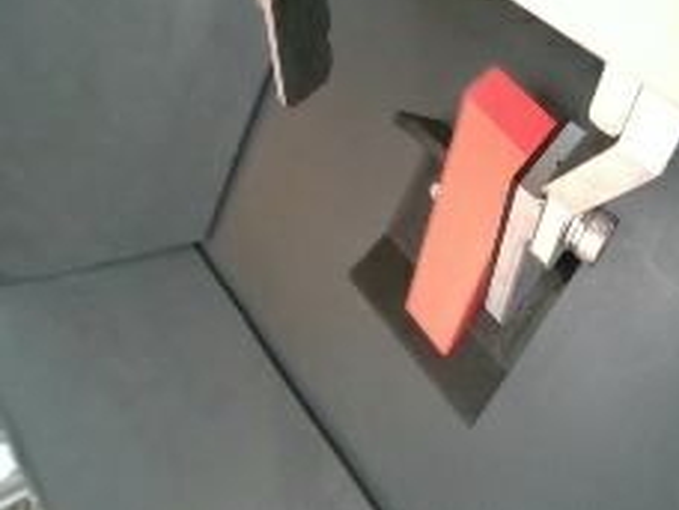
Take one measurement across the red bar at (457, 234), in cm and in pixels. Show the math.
Physical size ≈ 14.7 cm
Edges: (420, 324), (519, 88)
Apparent size = √((519 - 420)² + (324 - 88)²) = 256 px
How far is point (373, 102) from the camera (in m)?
0.365
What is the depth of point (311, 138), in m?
0.397
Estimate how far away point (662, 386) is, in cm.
28.4
